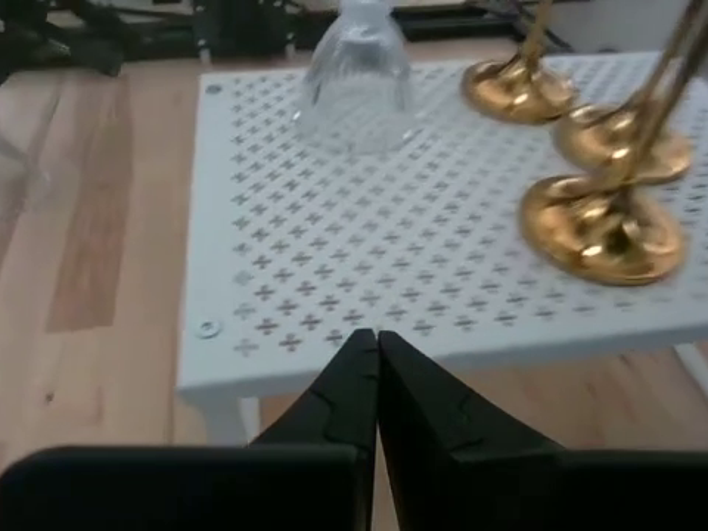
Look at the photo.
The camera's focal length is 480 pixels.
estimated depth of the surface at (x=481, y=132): 266mm
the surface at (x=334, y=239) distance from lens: 204mm
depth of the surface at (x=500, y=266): 200mm
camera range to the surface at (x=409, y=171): 239mm
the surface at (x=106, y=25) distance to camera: 554mm
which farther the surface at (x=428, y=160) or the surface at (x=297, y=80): The surface at (x=297, y=80)
